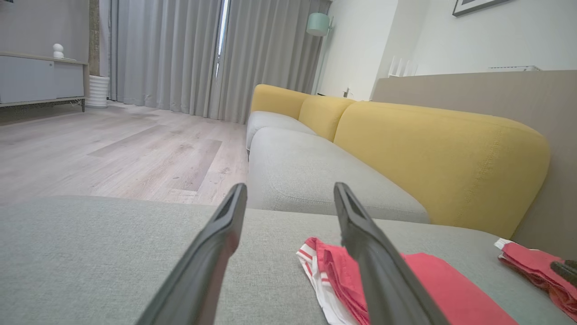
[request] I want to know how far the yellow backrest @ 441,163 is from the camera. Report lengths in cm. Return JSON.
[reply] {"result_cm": 75.3}
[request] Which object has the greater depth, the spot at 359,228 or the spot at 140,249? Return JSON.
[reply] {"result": "spot at 140,249"}
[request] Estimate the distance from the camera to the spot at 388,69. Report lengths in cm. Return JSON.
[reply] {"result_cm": 178.9}
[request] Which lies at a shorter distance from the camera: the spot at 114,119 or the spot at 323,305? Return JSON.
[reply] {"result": "spot at 323,305"}
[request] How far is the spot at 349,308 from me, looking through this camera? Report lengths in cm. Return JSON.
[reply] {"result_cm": 22.3}
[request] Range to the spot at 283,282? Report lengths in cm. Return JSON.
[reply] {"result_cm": 24.9}
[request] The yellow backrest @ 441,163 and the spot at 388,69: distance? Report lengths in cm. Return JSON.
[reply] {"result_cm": 134.8}
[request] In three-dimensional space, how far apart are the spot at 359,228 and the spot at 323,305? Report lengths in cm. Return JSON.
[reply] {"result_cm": 19.4}
